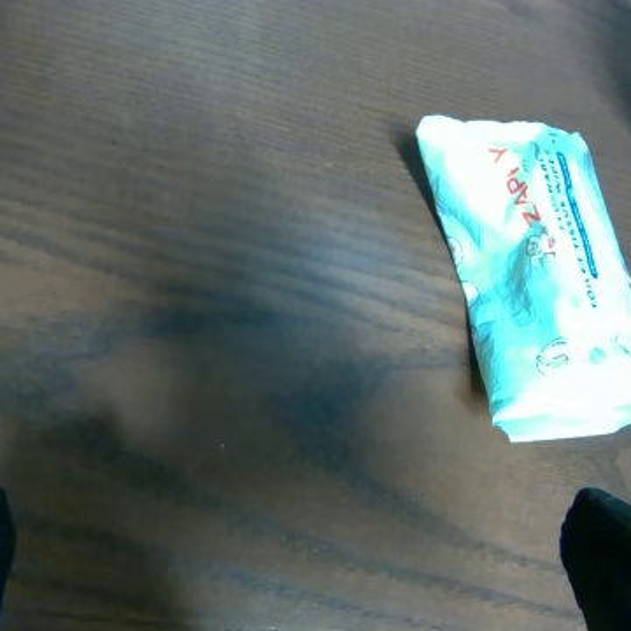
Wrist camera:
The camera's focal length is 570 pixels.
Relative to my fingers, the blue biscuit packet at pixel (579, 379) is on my right.
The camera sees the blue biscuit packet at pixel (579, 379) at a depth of 18.1 cm.
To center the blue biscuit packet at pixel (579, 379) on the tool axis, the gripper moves 9.5 cm right and 2.6 cm down.
